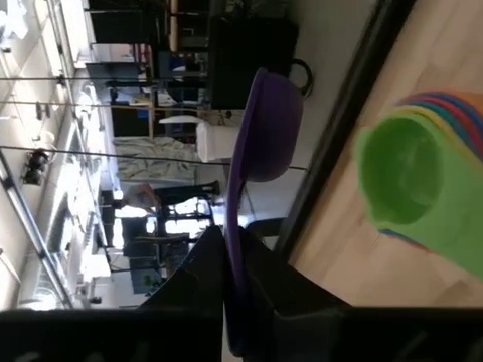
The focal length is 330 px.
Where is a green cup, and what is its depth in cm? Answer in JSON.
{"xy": [439, 200], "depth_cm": 14.2}
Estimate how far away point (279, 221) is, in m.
0.536
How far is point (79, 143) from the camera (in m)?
4.791
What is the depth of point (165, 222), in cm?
446.4
